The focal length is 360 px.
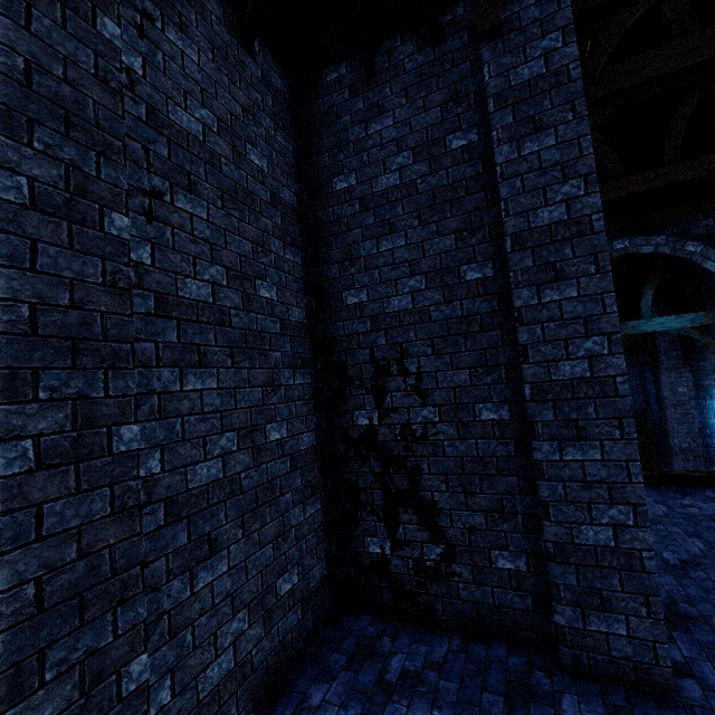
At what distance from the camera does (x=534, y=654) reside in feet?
11.5

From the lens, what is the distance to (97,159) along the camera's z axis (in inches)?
97.2

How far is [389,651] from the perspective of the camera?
3.71 metres

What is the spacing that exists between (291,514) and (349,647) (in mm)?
1533

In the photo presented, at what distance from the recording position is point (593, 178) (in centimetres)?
329

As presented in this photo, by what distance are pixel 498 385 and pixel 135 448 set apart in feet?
11.0

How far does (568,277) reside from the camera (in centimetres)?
335

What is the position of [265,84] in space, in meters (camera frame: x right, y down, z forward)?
(-1.14, -3.38, 4.43)

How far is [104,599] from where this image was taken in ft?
7.19

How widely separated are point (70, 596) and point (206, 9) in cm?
514

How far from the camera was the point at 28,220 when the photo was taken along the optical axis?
81.4 inches

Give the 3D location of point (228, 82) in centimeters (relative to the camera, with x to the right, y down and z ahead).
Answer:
(-137, -293, 381)

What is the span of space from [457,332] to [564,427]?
142 centimetres

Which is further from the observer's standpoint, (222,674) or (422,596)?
(422,596)

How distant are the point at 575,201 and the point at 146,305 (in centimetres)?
383

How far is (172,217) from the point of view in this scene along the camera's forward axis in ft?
9.73

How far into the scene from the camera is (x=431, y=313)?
13.7 ft

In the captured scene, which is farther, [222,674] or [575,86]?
[575,86]

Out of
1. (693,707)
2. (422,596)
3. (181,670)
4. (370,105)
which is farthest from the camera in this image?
(370,105)

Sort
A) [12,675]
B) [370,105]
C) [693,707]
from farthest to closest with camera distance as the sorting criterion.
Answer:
[370,105] → [693,707] → [12,675]

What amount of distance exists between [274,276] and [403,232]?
1648mm

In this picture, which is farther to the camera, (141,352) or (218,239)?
(218,239)

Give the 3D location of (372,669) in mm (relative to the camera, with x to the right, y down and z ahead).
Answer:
(148, 3059, 3502)
